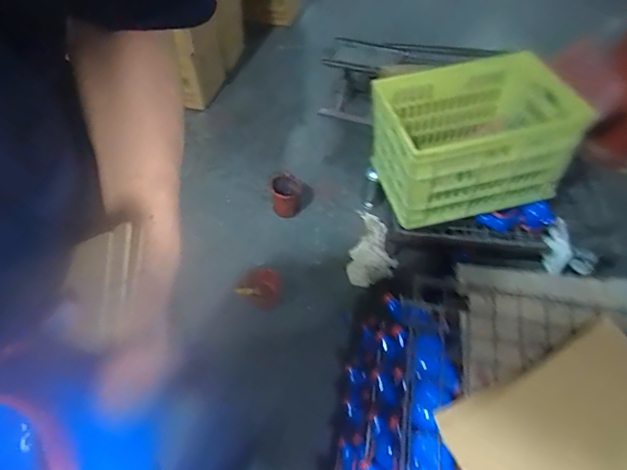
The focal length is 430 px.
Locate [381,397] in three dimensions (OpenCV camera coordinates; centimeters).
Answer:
(12.8, 30.9, 81.4)

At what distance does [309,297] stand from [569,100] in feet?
2.92

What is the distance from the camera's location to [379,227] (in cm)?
143.4

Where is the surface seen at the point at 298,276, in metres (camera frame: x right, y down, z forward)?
(-0.048, 0.128, 1.339)

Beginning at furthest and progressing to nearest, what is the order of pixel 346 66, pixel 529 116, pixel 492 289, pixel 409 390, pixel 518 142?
pixel 346 66
pixel 529 116
pixel 518 142
pixel 492 289
pixel 409 390

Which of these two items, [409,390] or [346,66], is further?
[346,66]

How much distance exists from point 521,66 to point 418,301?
0.78 metres

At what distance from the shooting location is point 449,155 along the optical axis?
40.72 inches

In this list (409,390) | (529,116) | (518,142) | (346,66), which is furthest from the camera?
(346,66)

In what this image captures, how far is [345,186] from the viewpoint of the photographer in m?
1.54

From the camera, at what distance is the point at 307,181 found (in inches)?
66.85

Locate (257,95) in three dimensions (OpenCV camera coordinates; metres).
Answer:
(-0.278, -0.690, 2.126)

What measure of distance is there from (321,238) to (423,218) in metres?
0.39

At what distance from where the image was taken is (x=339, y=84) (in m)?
1.85

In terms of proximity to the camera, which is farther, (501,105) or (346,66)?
(346,66)

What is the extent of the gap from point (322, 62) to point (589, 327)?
5.016 ft

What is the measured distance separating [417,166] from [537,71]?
0.44 metres

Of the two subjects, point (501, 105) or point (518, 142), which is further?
point (501, 105)

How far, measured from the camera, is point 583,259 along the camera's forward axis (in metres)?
1.20

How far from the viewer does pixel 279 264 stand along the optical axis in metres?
1.37

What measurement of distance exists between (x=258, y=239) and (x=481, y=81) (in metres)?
0.86

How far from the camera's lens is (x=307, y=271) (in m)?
1.36

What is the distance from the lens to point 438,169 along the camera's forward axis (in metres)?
1.07
